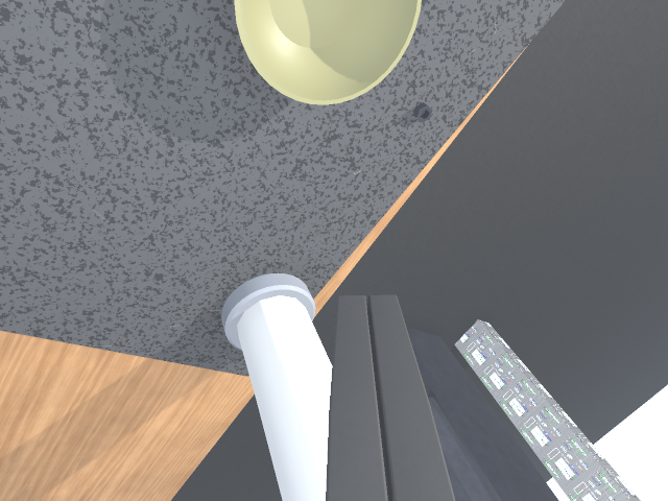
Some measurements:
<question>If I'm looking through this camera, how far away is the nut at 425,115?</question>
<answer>38.1 centimetres</answer>
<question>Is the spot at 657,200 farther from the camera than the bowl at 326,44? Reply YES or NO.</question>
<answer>YES</answer>
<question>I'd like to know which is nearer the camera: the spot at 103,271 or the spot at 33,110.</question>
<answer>the spot at 33,110</answer>
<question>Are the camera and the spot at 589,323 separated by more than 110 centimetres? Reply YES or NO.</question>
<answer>YES</answer>
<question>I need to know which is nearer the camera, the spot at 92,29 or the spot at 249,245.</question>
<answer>the spot at 92,29</answer>
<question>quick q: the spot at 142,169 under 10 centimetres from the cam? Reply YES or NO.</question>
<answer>NO</answer>
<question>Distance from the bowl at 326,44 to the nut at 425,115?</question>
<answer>10.9 centimetres</answer>
